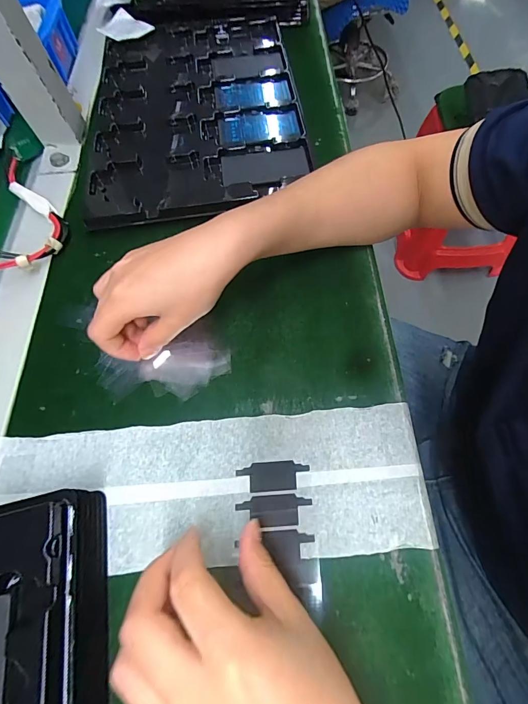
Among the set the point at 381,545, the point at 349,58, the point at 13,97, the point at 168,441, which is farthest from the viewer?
the point at 349,58

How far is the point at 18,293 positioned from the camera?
0.345m

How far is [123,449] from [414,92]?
5.578ft

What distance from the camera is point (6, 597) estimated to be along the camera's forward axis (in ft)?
0.752

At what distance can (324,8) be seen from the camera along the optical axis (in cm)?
101.6

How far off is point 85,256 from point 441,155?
1.087 feet

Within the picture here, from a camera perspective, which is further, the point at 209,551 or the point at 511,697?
the point at 511,697

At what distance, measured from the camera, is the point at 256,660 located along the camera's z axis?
0.572 feet

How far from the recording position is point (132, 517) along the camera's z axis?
0.278 metres

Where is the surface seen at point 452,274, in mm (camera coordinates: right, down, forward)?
(583, -243, 1075)

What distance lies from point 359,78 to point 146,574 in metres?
1.606

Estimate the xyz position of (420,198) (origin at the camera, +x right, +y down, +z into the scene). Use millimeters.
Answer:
(137, -134, 298)

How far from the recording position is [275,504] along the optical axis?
10.62 inches

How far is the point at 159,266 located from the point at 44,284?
161mm

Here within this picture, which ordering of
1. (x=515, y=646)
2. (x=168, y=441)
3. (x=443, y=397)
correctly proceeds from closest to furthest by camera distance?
(x=168, y=441)
(x=515, y=646)
(x=443, y=397)

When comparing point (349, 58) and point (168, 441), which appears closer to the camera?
point (168, 441)

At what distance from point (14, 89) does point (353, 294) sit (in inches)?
14.58

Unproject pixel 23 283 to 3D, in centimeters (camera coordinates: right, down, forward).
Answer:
(-21.1, -6.4, 34.7)

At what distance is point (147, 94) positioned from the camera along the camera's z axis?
1.372ft

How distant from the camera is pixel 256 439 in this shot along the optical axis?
0.937 feet

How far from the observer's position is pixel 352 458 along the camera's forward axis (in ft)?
0.897

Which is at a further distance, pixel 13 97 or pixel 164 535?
pixel 13 97

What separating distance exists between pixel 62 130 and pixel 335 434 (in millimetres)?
408
